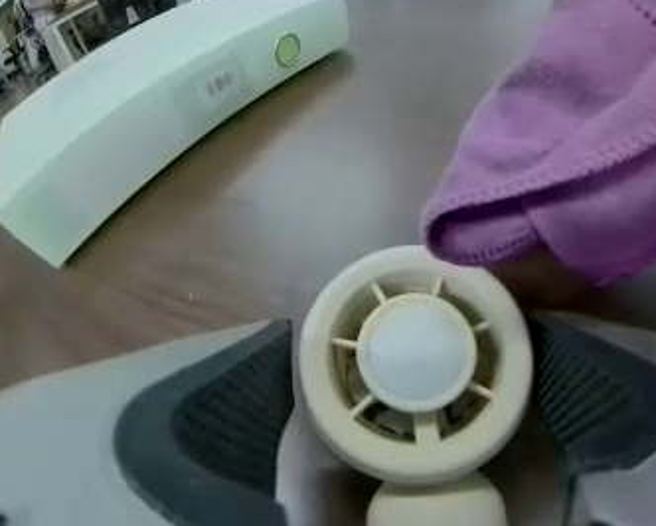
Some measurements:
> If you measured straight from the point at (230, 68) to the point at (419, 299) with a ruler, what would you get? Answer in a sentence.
The segment joining the point at (230, 68) and the point at (419, 299) has a length of 21.3 cm.
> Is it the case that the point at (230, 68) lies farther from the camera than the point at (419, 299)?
Yes.
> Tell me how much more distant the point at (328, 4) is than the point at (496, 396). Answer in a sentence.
The camera's distance to the point at (328, 4) is greater than its distance to the point at (496, 396) by 14.4 cm.
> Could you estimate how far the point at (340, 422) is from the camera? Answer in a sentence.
The distance from the camera to the point at (340, 422) is 7.7 cm.
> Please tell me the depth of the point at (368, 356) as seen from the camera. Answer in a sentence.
The range from the camera to the point at (368, 356) is 8.1 cm.
